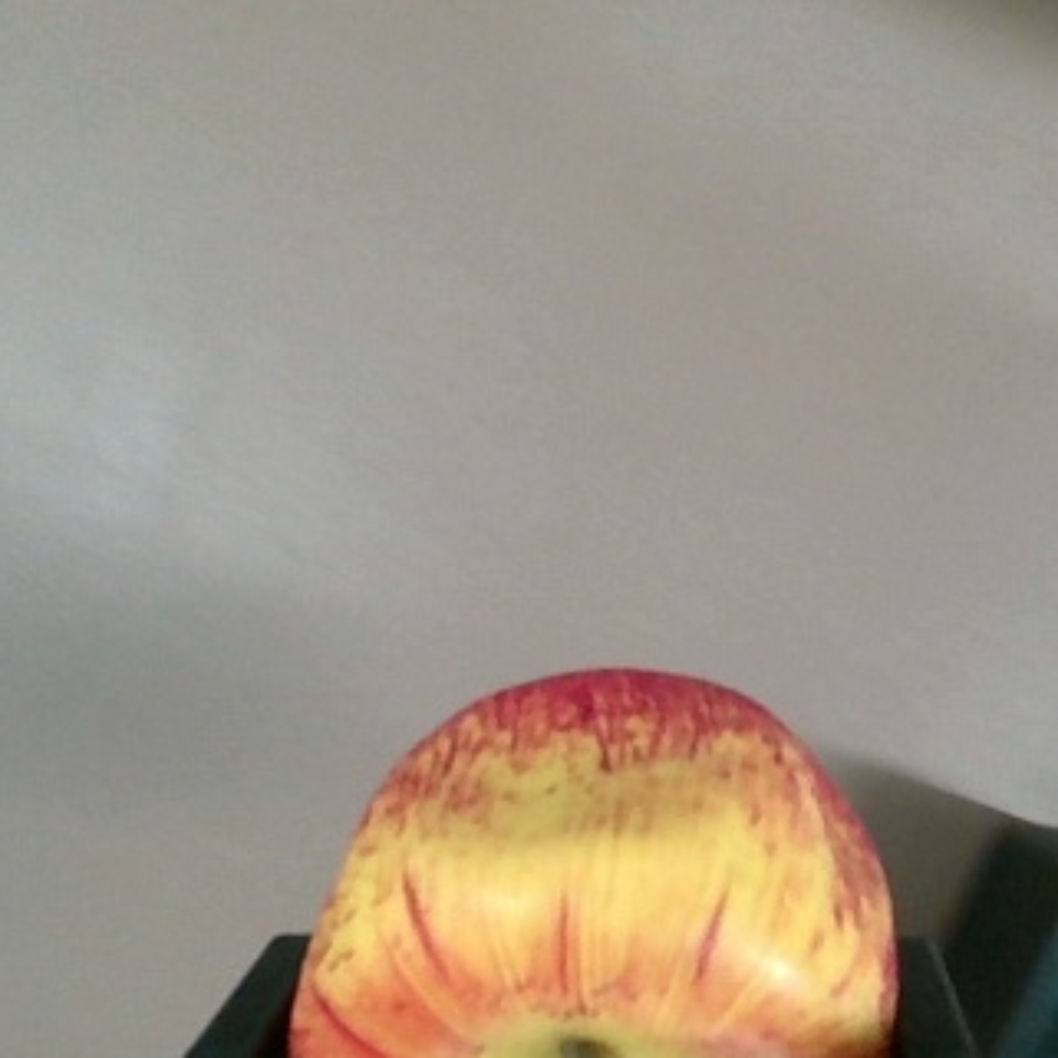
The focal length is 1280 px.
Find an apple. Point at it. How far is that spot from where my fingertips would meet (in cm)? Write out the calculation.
Where the fingertips would meet: pixel (599, 1037), depth ~ 16.4 cm
Apple: pixel (591, 1026), depth ~ 12.0 cm
Forward = object depth - fingertip depth = 12.0 - 16.4 = -4.4 cm
Right of the fingertips ~ 0.2 cm
Down from the fingertips ~ -1.8 cm
Total distance = sqrt(forward**2 + right**2 + down**2) = sqrt((-4.4)**2 + 0.2**2 + (-1.8)**2) = 4.8 cm
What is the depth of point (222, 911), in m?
0.39
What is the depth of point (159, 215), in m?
0.40
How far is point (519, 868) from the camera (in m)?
0.12
